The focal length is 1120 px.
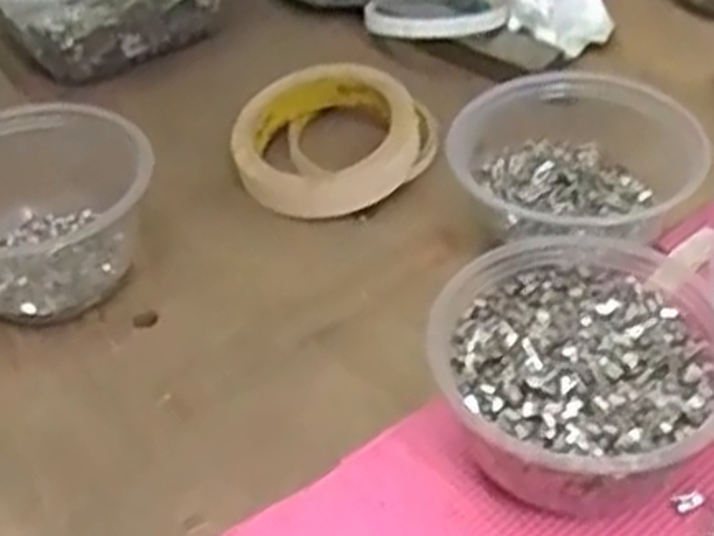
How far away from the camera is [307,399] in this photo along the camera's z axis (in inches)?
19.53

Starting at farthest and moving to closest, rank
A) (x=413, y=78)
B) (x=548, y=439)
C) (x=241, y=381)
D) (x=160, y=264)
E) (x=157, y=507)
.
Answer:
(x=413, y=78)
(x=160, y=264)
(x=241, y=381)
(x=157, y=507)
(x=548, y=439)

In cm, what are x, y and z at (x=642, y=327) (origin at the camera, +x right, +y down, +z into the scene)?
(11.0, 2.3, 43.4)

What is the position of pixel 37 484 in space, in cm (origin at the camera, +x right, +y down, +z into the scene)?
(-13.4, 9.1, 46.8)

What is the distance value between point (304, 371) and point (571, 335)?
134 mm

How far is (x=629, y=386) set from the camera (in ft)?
1.354

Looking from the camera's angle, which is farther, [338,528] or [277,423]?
[277,423]

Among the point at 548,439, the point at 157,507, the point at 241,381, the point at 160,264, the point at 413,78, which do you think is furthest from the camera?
the point at 413,78

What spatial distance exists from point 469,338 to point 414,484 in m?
0.064

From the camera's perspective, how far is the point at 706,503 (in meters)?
0.431

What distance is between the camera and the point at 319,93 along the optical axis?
62.3 cm

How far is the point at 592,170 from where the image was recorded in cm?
55.7

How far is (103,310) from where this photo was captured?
53.9 cm

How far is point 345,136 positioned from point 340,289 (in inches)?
4.72

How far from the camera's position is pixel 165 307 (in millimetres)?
546

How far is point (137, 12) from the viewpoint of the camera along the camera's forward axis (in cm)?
66.2

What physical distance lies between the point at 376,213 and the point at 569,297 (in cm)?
16.0

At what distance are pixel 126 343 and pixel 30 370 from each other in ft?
0.148

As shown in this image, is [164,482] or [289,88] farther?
[289,88]

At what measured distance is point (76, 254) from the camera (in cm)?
53.9

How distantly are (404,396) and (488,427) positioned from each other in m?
0.096

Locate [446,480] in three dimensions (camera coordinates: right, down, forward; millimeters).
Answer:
(36, 85, 448)
